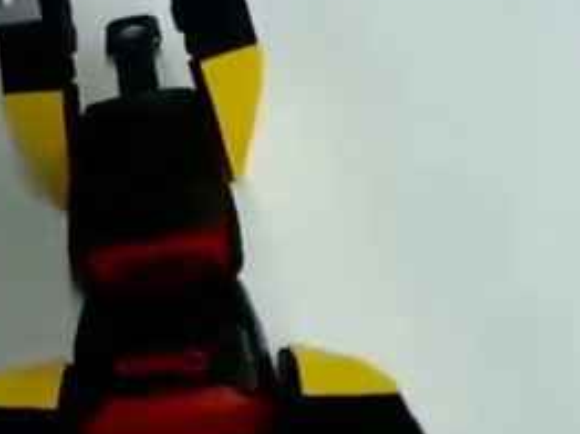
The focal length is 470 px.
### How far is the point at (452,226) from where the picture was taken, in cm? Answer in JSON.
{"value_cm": 16.7}

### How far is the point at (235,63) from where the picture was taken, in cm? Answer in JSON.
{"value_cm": 13.9}

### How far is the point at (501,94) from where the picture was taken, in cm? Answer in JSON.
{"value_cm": 21.2}

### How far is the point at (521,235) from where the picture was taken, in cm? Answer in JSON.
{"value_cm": 16.7}

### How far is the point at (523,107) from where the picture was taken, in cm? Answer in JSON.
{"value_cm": 20.7}

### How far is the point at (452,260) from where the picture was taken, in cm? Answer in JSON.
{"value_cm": 15.9}

